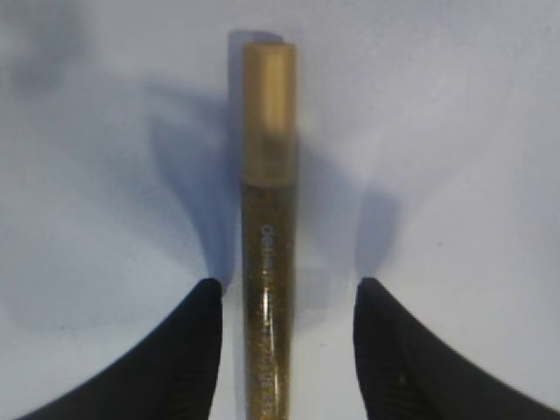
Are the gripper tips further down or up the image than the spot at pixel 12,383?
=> up
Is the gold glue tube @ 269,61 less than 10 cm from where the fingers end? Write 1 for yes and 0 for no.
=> 1
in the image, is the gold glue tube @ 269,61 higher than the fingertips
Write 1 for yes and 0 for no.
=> 1
